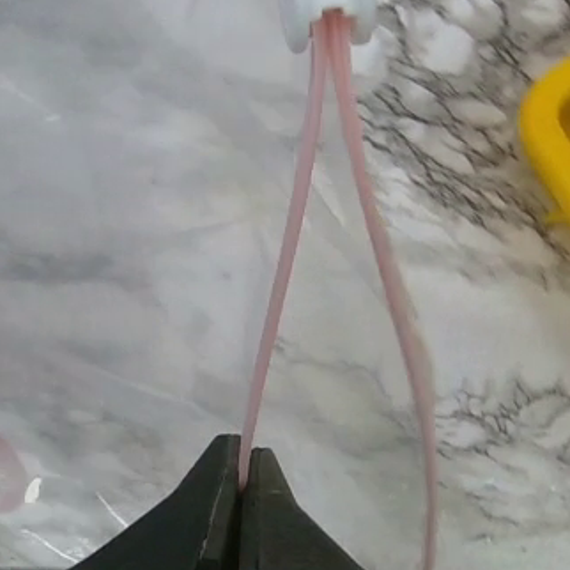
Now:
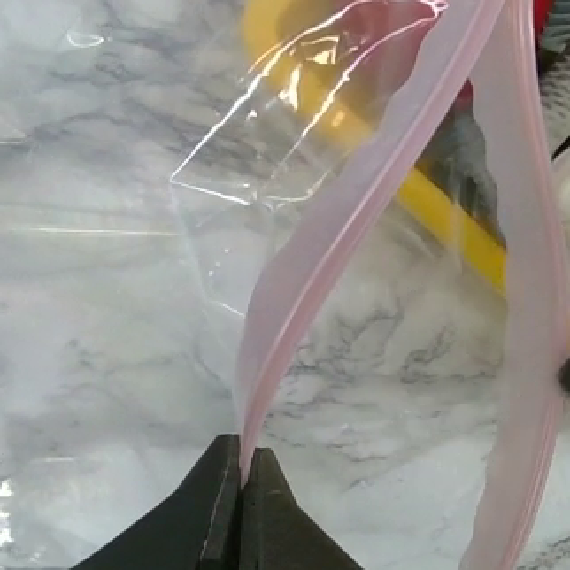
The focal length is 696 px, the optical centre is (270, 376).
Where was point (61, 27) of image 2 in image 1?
[358, 52]
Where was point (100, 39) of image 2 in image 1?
[386, 71]
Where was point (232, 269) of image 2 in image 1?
[434, 306]
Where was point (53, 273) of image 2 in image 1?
[278, 261]
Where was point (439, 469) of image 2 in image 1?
[565, 553]
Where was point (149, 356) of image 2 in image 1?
[334, 359]
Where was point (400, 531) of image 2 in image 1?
out of view
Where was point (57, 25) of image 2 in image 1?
[353, 49]
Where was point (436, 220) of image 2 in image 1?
out of view
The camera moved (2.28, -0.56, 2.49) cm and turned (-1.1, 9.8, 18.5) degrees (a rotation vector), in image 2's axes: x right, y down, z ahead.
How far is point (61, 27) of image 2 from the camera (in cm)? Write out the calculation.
Same point in image 1: (358, 52)
Lens distortion: small
Without the rotation = (358, 52) rotated by (1.1, -9.8, -18.5) degrees = (130, 42)
Parallax in x = 130 − 61 = 69 px
Pixels from centre = 130 − 270 = -140 px
Depth = (focal length × move right − pixels from centre × move ahead) ÷ parallax = (696 × 2.28 − (-140) × 2.49) ÷ 69 = (1586.88 − (-348.6)) ÷ 69 = 1935.48 ÷ 69 = 28.1 cm
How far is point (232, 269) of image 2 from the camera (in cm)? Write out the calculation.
Same point in image 1: (434, 306)
Lens distortion: small
Without the rotation = (434, 306) rotated by (1.1, -9.8, -18.5) degrees = (282, 266)
Parallax in x = 282 − 232 = 50 px
Pixels from centre = 282 − 270 = 12 px
Depth = (focal length × move right − pixels from centre × move ahead) ÷ parallax = (696 × 2.28 − 12 × 2.49) ÷ 50 = (1586.88 − 29.88) ÷ 50 = 1557 ÷ 50 = 31.1 cm
